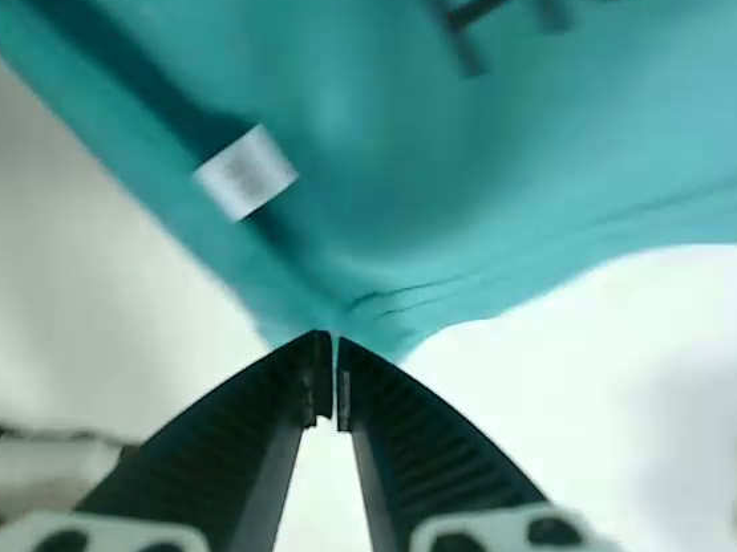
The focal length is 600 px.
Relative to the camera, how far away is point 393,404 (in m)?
0.109

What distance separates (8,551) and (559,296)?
124 millimetres

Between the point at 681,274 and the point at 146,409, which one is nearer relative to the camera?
the point at 681,274

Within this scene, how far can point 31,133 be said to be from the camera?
5.85 inches

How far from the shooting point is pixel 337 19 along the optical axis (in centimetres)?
11.8

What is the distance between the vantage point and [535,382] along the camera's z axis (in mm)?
170

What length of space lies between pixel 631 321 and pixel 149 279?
0.131 metres

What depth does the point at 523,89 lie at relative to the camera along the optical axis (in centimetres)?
12.1

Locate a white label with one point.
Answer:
[243, 171]

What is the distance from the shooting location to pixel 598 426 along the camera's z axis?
176 millimetres

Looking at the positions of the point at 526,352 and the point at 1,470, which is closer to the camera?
the point at 526,352

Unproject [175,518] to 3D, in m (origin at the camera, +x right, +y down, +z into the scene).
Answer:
(-0.026, 0.032, 0.081)

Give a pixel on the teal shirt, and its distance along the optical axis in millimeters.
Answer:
(458,147), 129 millimeters

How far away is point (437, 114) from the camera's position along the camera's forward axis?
0.126 meters

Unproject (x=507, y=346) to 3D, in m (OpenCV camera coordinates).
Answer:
(0.038, 0.019, 0.164)

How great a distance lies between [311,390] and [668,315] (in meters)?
0.091

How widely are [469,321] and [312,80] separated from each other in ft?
0.246

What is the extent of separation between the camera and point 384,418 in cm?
10.5
